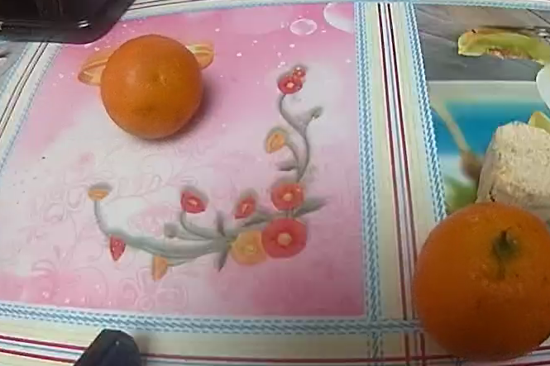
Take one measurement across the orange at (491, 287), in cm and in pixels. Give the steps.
True size: about 3.2 cm
Edge pixels: (491, 202), (491, 358)
Size in pixels = 358 - 202 = 156 px
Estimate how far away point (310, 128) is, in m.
0.15
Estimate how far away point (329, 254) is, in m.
0.13
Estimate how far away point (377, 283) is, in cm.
12.4
